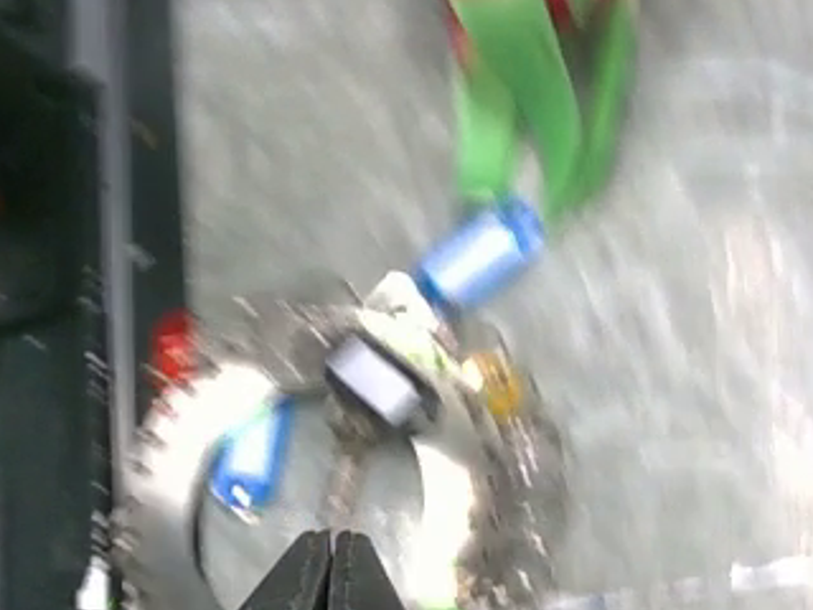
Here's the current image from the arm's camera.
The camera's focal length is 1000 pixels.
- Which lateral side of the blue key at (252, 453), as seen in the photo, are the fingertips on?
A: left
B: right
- B
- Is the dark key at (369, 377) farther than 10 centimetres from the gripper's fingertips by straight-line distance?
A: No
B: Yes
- B
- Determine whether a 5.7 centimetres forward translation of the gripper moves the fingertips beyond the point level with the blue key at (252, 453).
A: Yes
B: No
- B
